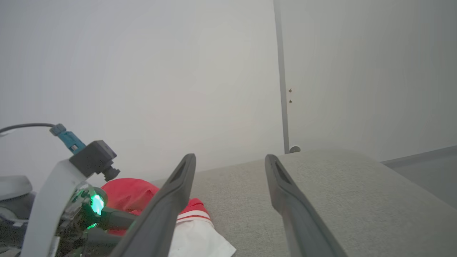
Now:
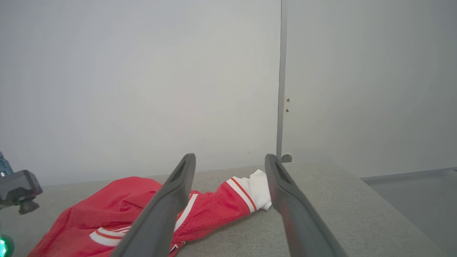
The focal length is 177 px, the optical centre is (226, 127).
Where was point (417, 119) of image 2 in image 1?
[425, 95]
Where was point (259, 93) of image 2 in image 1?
[259, 86]
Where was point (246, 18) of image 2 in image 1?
[238, 12]
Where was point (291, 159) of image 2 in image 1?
[299, 149]
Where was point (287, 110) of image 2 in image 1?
[290, 101]
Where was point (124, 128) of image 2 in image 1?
[129, 136]
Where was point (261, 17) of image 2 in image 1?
[253, 9]
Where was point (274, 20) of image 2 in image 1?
[267, 11]
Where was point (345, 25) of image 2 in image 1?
[338, 8]
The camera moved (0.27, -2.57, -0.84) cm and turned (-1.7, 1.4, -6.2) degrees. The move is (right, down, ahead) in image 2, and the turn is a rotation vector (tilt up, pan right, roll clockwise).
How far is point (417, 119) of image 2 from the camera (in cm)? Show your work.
Same point in image 1: (425, 95)
Lens distortion: too large to triangulate
Estimated depth ≈ 65.1 cm
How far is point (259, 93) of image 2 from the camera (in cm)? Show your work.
Same point in image 1: (259, 86)
Lens distortion: small
With the camera's turn undone = (259, 86) rotated by (1.7, -1.4, 6.2) degrees = (259, 84)
Disparity in y = 84 − 93 = -9 px, too small to triangulate
Estimated depth ≈ 55.0 cm
